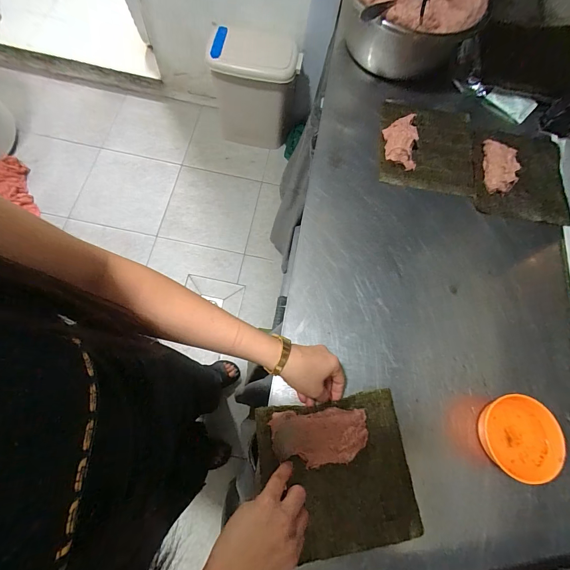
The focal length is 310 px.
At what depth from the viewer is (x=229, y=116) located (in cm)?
153.9

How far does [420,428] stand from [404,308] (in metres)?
0.177

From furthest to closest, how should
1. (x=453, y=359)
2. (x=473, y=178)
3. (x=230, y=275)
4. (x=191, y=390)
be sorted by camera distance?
(x=230, y=275)
(x=191, y=390)
(x=473, y=178)
(x=453, y=359)

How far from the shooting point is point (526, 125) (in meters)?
0.654

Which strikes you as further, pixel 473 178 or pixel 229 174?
pixel 229 174

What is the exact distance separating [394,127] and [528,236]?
1.030 feet

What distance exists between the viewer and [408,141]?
586mm

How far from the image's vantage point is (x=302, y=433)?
41.5 cm

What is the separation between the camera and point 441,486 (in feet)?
1.431

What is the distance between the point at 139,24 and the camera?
1.453m

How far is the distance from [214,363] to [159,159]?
99.5 centimetres

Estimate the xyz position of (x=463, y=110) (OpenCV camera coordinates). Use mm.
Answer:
(369, -360, 650)

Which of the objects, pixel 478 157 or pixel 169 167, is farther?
pixel 169 167

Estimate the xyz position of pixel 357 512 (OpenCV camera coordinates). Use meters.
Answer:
(0.094, 0.295, 0.409)

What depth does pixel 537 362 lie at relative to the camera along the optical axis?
0.489 m

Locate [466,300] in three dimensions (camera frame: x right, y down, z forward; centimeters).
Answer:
(29.6, 2.6, 51.5)

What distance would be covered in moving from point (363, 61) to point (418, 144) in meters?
0.217

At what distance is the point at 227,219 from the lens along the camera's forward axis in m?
1.433

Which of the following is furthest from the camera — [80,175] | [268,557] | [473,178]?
[80,175]

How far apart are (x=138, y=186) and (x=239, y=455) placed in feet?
4.032

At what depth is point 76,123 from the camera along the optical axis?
1518 mm

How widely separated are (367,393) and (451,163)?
1.521ft
